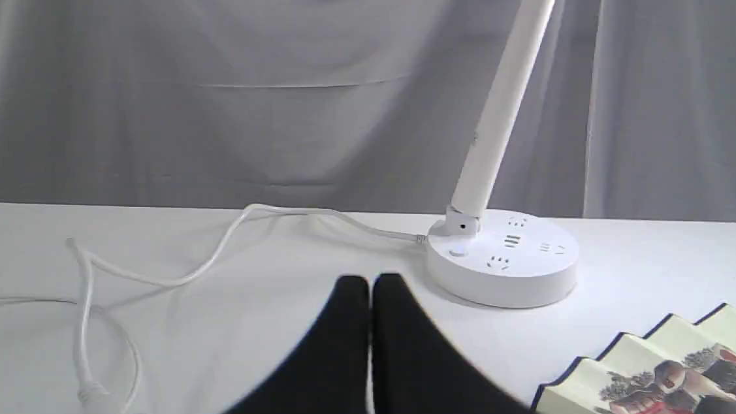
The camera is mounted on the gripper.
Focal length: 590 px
what depth is the spot at 234,19 at
(Unit: millimetres) Format: JSON -> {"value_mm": 991}
Can you tell how far the spot at 169,30 is from the camera in millimetres? Format: JSON -> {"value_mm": 986}
which one is more distant the spot at 213,77 or the spot at 528,298
Format: JSON -> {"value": "spot at 213,77"}
Depth reading at the spot at 637,288 in millimetres? Format: JSON -> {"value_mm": 563}
